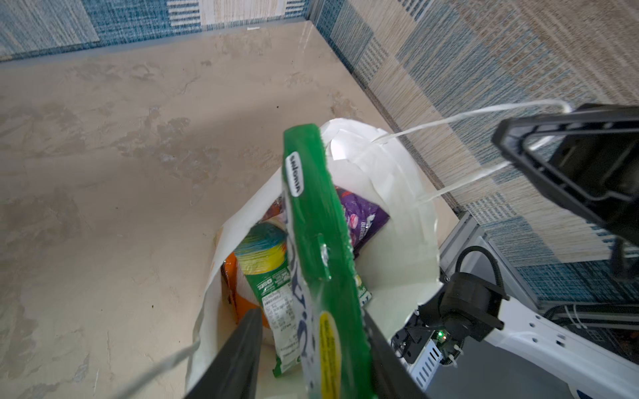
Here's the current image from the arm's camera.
The depth of the spot at pixel (444, 125) exceeds that of the spot at pixel (508, 319) by twenty-five centimetres.
The distance of the spot at pixel (128, 347) from the spot at pixel (424, 94) is about seventy-five centimetres.
Depth-wise, of the spot at pixel (128, 347) and the spot at pixel (475, 161), the nearer is the spot at pixel (128, 347).
Of the spot at pixel (150, 343) and the spot at pixel (424, 94), the one nearer the lens is the spot at pixel (150, 343).
The camera is separated from the spot at pixel (514, 309) by thirty-three centimetres.
